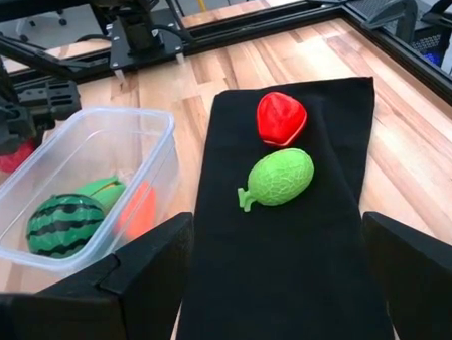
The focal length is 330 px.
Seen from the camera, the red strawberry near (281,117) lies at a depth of 0.37 m.
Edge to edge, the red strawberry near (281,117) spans 0.06 m.
